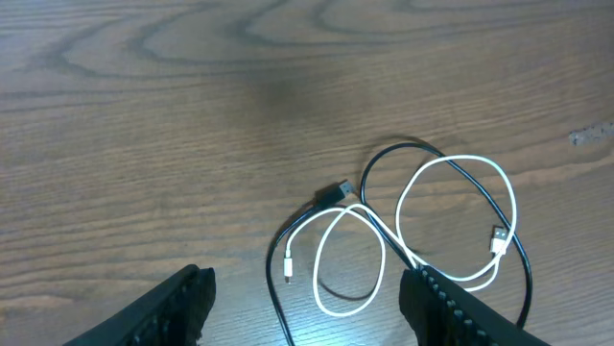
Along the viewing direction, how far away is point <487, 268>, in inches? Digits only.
12.6

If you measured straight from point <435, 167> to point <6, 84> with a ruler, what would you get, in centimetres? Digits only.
46.1

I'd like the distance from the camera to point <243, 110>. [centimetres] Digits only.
33.5

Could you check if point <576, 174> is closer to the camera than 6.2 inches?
no

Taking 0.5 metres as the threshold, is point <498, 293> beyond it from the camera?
no

